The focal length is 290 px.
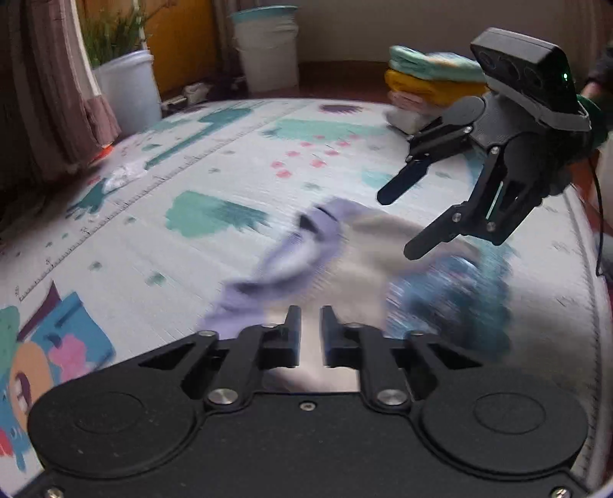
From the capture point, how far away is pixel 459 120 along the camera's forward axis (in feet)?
0.697

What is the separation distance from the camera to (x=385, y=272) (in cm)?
26.1

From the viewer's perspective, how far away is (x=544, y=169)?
139 mm

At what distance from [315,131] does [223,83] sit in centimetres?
107.9

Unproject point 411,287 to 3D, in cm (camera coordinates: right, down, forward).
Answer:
(9.9, 3.6, 25.3)

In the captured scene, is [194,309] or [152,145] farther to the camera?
[152,145]

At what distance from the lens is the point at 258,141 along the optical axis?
655mm

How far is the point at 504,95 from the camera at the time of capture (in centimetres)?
17.2

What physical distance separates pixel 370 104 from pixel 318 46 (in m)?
0.957

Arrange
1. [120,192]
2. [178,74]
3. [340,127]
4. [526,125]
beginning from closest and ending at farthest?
[526,125] < [120,192] < [340,127] < [178,74]

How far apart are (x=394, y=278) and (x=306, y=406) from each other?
0.703 ft

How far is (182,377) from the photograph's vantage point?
6.6 centimetres

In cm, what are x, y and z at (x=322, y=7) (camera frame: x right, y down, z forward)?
(8.9, -143.1, 121.8)

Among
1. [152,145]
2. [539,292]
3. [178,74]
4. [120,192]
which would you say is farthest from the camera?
[178,74]

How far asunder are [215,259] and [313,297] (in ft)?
0.538

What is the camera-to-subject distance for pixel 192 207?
450 mm

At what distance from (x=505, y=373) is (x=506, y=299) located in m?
0.243

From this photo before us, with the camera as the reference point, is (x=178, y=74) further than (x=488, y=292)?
Yes

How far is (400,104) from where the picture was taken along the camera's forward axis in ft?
1.915

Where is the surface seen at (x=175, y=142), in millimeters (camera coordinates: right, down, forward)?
(-413, -336, 776)

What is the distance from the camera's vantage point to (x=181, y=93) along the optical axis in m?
1.338

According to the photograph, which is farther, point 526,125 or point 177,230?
point 177,230

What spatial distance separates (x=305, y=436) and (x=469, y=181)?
0.500 meters
